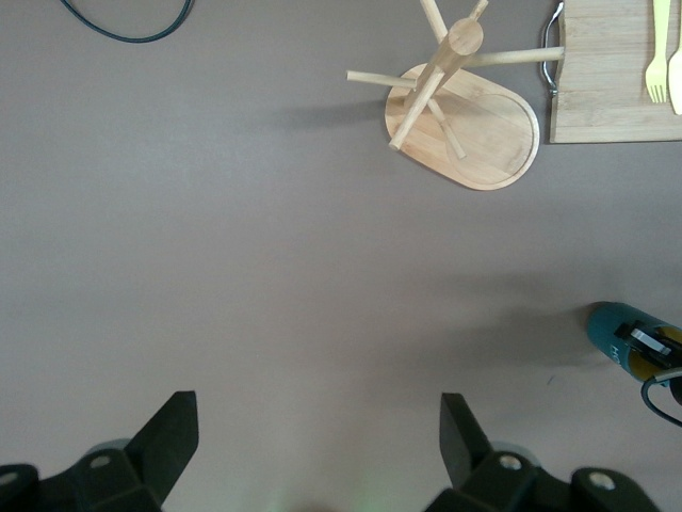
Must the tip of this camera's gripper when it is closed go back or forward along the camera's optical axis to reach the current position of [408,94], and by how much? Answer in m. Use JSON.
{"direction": "forward", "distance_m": 0.364}

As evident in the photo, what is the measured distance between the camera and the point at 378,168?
0.589 m

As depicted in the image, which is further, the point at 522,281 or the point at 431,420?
the point at 431,420

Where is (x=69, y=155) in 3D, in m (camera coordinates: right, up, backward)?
(-0.400, 0.154, -0.597)

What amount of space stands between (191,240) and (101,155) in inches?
6.91

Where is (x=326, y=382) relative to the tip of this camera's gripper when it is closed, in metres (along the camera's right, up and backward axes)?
(-0.018, -0.132, -0.494)

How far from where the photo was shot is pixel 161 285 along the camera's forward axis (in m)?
0.633

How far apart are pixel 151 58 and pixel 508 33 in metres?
0.488

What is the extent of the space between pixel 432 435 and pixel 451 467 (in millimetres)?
590

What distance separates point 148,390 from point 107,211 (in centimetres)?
29.3

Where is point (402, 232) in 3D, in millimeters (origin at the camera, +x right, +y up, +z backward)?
(85, 42, -606)

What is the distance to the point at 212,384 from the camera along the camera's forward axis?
665 mm

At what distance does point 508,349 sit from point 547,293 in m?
0.103

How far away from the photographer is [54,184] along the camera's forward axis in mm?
605

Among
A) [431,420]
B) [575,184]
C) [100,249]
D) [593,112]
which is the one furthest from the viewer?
[431,420]

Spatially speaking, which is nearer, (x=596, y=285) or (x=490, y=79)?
(x=490, y=79)

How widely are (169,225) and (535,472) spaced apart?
23.88 inches

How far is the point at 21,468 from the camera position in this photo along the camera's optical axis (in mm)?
107

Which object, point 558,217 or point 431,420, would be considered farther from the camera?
point 431,420

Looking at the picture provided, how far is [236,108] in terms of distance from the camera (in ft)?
1.894

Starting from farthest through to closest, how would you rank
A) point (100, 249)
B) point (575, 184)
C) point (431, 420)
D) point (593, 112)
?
point (431, 420)
point (100, 249)
point (575, 184)
point (593, 112)

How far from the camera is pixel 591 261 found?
60.7 cm

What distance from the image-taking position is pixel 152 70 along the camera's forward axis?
570 mm

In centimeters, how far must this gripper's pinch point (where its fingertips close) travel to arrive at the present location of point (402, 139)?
23.7

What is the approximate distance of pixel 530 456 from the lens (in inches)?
26.56

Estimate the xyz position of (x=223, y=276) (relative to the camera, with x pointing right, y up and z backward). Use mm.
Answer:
(-184, -25, -628)

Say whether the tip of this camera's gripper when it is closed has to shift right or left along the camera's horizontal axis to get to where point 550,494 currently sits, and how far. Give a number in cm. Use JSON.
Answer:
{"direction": "right", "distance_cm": 6.0}
